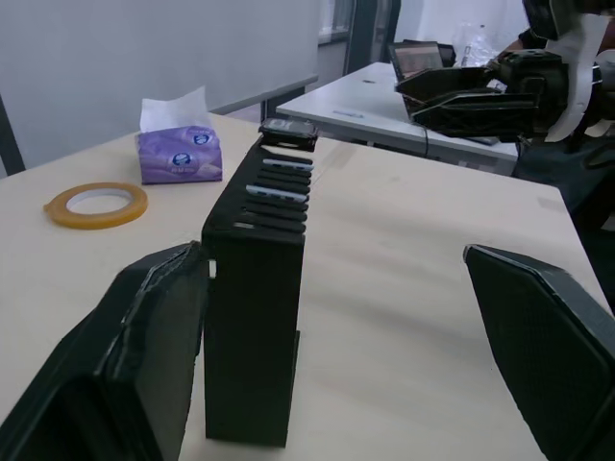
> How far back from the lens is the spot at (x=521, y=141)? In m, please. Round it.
0.29 m
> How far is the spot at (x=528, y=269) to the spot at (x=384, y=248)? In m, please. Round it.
0.39 m
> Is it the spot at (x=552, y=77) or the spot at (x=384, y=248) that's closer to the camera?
the spot at (x=552, y=77)
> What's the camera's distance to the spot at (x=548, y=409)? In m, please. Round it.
0.07 m
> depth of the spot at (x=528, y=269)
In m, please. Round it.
0.08 m
